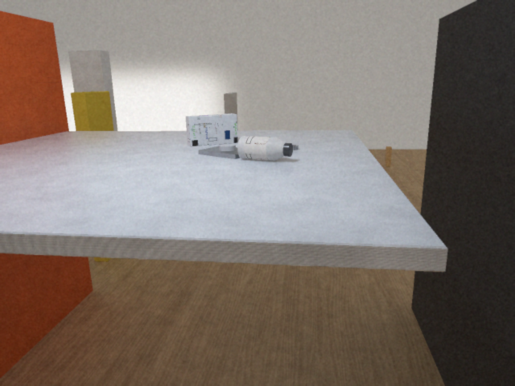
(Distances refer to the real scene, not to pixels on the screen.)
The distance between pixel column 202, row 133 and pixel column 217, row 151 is 18 centimeters.
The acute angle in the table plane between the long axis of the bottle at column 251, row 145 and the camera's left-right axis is 24 deg.
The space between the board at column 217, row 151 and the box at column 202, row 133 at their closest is 9 centimeters.
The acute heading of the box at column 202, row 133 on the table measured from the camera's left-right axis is 23 deg.
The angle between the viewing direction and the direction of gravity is 74 deg.
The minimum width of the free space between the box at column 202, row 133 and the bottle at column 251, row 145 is 23 centimeters.
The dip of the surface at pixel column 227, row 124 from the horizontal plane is 90 deg.
